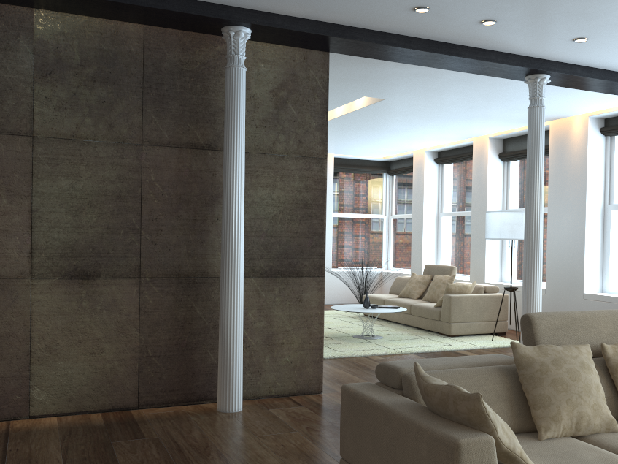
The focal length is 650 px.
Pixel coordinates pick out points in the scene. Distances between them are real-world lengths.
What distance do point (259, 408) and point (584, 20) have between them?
384 centimetres

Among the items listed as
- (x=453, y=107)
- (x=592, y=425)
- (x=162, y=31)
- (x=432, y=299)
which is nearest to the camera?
(x=592, y=425)

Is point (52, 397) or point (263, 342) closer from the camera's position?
point (52, 397)

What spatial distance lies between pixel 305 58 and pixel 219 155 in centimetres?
112

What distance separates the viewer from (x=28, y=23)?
15.2ft

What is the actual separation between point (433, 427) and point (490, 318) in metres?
6.79

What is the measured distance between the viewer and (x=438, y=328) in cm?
897

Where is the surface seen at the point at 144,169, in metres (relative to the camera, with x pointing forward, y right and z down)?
(4.93, -1.25, -0.47)

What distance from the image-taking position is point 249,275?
5.25 meters

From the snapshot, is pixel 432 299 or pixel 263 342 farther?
pixel 432 299

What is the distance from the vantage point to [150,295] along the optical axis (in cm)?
494

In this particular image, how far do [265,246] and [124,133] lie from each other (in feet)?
4.60

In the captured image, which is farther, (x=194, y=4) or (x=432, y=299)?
(x=432, y=299)

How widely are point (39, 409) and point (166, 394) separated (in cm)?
91

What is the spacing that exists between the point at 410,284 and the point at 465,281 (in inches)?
42.0

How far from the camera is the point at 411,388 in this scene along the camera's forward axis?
9.93 feet

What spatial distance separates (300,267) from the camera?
5.43 m

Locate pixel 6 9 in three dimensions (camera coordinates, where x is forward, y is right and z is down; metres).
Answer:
(4.57, -2.09, -1.54)

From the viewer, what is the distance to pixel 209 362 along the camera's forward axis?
5.12 m

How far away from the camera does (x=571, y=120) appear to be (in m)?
8.76

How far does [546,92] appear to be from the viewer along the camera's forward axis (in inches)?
283

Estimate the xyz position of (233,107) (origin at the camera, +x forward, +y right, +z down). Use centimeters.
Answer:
(490, -57, -94)

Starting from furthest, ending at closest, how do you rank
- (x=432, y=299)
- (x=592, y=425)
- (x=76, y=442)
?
(x=432, y=299)
(x=76, y=442)
(x=592, y=425)
